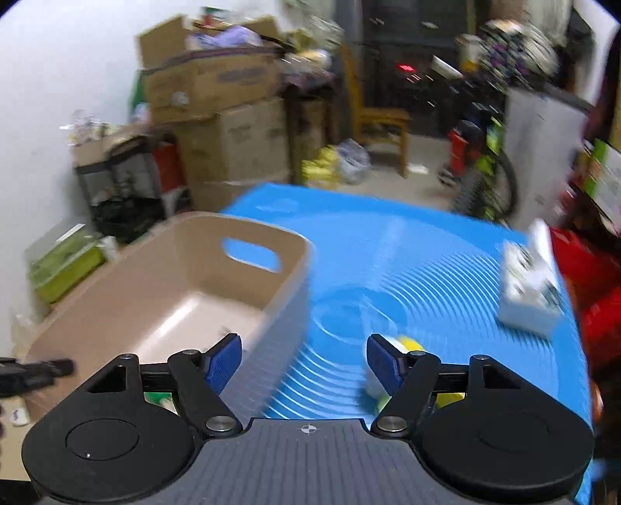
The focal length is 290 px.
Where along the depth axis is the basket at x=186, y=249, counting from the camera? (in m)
Estimated at 0.353 m.
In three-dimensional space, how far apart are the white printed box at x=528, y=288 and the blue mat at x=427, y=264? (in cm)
The distance is about 17.0 cm.
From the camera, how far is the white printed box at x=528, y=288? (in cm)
27.8 cm or so.
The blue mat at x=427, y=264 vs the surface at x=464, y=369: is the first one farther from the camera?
Yes.
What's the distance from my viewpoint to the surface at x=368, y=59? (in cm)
That's 201.9 cm.
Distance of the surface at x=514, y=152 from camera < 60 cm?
No.
